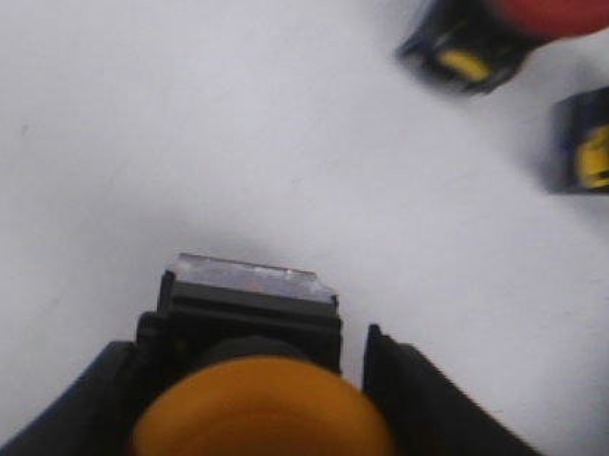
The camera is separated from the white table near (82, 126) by 21.6 cm.
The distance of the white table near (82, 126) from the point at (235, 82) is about 4.8 cm.
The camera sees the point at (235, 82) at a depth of 21.9 cm.
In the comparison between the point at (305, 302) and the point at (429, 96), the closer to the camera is the point at (305, 302).
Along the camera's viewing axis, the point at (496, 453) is 8.7 cm out.
